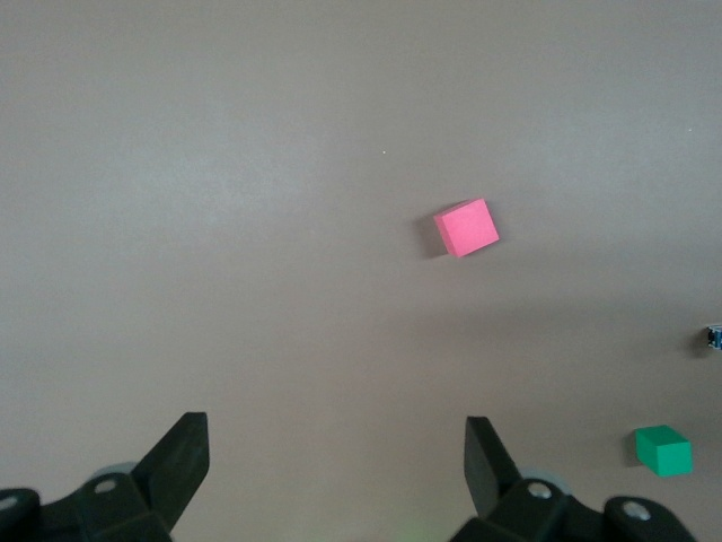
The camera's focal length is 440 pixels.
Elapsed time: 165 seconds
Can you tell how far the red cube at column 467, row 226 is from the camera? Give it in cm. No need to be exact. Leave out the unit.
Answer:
57
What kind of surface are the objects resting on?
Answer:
A plain, smooth grey surface
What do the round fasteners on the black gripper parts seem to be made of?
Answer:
Shiny metal
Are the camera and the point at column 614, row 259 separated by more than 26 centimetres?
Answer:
Yes.
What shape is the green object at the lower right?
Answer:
It is shaped like a block with flat, rectangular faces.
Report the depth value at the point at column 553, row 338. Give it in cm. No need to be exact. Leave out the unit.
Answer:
66
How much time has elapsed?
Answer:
165 seconds have elapsed.
